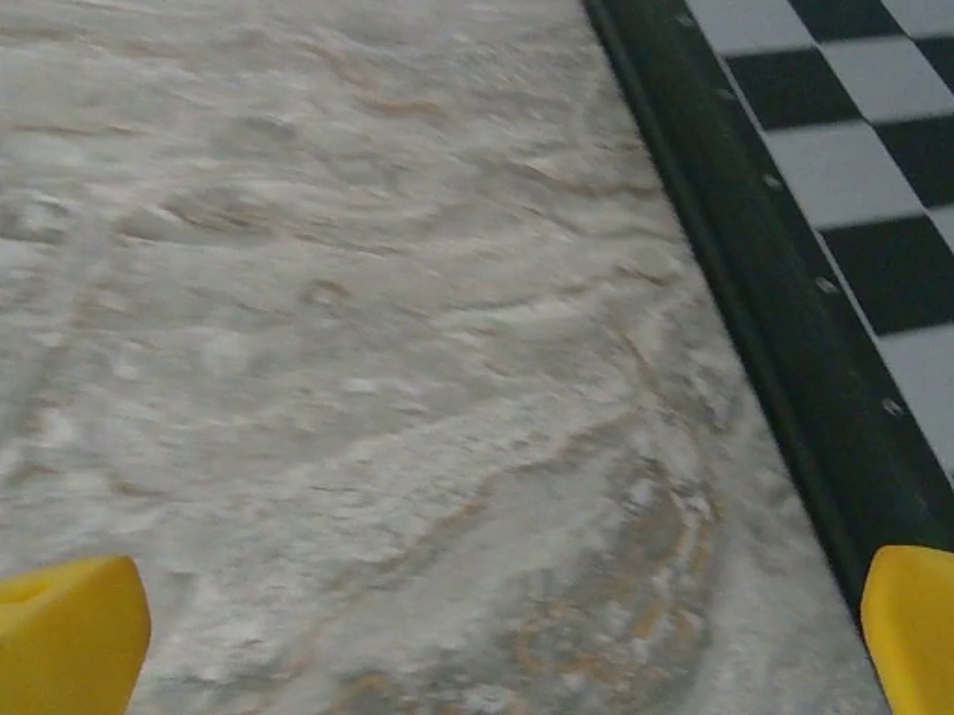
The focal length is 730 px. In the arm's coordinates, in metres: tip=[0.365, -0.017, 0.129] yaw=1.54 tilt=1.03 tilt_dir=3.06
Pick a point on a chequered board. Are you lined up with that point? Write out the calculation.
Chequered board: pixel (871, 144)
Going straight down, the gripper lands at: (478, 691)
Error right in the picture ≈ 0.131 m
Error up in the picture ≈ 0.158 m
Picture right, in the arm's axes = (cos(yaw), sin(yaw)) = (cos(1.54), sin(1.54)) = (0.031, 1.000)
Picture up, in the arm's axes = (-sin(yaw), cos(yaw)) = (-1.000, 0.031)
Move = error right * picture right + error up * picture up = 0.131 * (0.031, 1.000) + 0.158 * (-1.000, 0.031) = (-0.154, 0.136) m
New position = tip + move = (0.365, -0.017) + (-0.154, 0.136) = (0.211, 0.119) m
Length of the move = sqrt((-0.154)^2 + 0.136^2) = 0.205 m
Lined up (within 0.02 m)? 0.205 >= 0.02, so no
